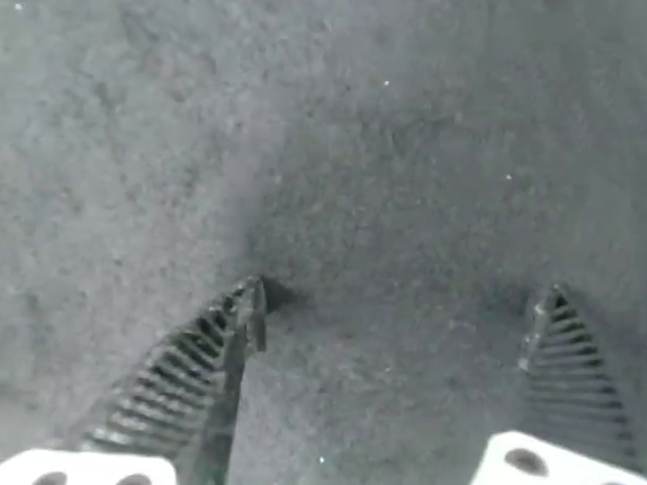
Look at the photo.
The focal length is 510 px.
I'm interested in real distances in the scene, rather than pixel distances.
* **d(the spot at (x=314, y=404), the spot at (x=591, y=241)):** 7.3 cm
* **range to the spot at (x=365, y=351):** 12.0 cm
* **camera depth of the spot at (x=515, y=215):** 11.3 cm
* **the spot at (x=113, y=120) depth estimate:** 10.9 cm
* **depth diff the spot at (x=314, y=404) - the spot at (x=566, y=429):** 4.3 cm
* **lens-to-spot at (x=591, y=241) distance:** 11.4 cm
